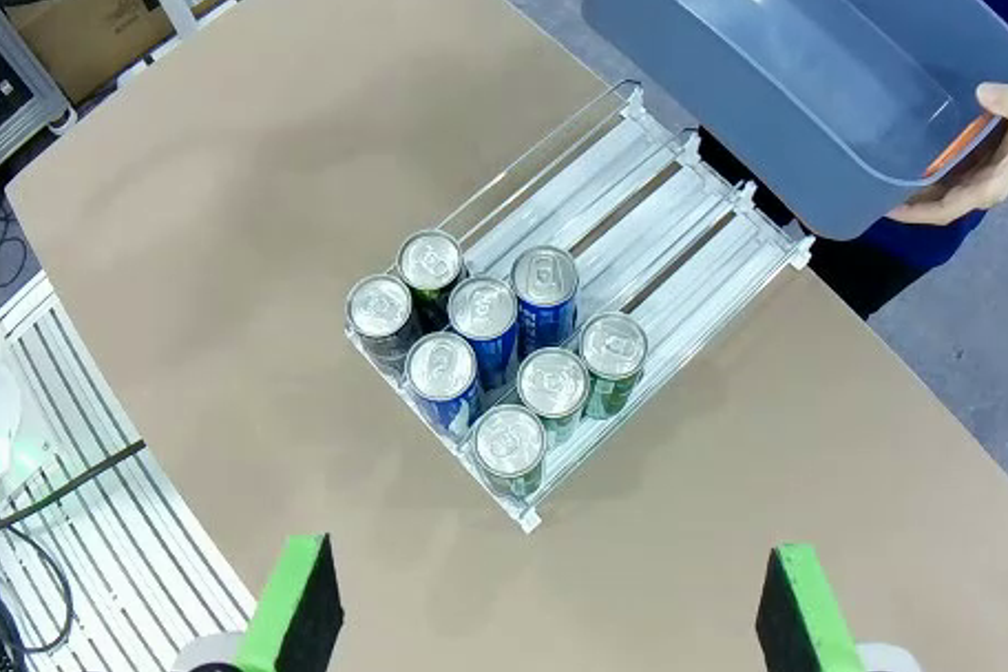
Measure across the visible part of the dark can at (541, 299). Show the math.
Real size ≈ 4.1 cm
Opposite edges: (521, 302), (576, 295)
Size in the image = √((576 − 521)² + (302 − 295)²) = 55 px
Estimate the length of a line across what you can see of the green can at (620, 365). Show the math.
Real size ≈ 4.2 cm
Opposite edges: (586, 365), (644, 365)
Size in the image = 644 − 586 = 58 px
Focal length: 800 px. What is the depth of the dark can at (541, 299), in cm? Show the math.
Depth = focal length × real size ÷ size in the image = 800 × 4.1 ÷ 55 = 59.6 cm
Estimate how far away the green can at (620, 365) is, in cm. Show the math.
Depth = focal length × real size ÷ size in the image = 800 × 4.2 ÷ 58 = 57.9 cm
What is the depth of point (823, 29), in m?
0.546
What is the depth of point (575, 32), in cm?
191.7
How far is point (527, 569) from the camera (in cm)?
66.2
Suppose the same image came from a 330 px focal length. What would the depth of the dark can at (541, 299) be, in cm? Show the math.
Depth = focal length × real size ÷ size in the image = 330 × 4.1 ÷ 55 = 24.6 cm
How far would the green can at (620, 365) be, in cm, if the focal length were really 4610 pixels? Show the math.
Depth = focal length × real size ÷ size in the image = 4610 × 4.2 ÷ 58 = 333.8 cm
